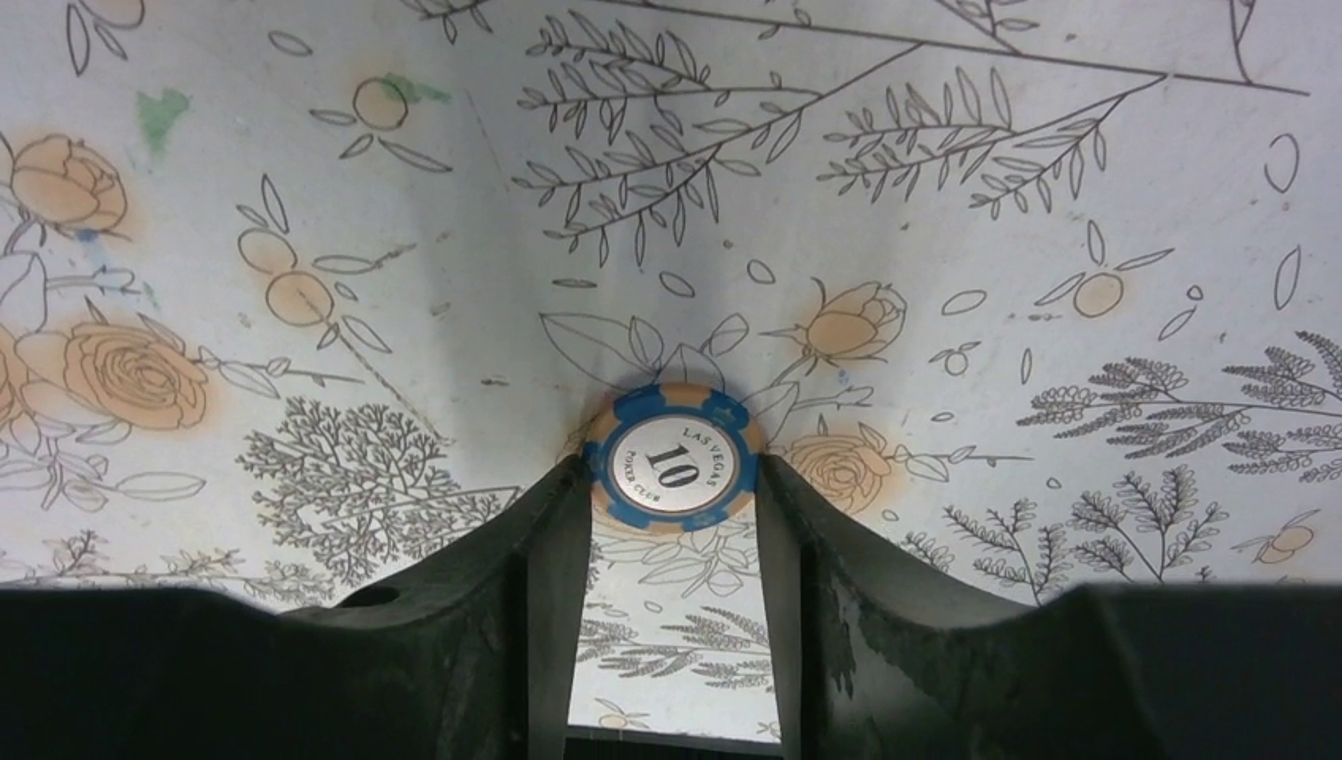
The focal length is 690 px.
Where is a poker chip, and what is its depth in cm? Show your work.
Location: (673, 444)
Opposite edges: (584, 458), (757, 458)
Size in the image = 757 - 584 = 173 px
Actual size ≈ 3.7 cm
Distance = focal length * actual size / size in the image = 690 * 3.7 / 173 = 14.8 cm
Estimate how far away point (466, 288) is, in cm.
12.7
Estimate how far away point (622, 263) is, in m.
0.125
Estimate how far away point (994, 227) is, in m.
0.121
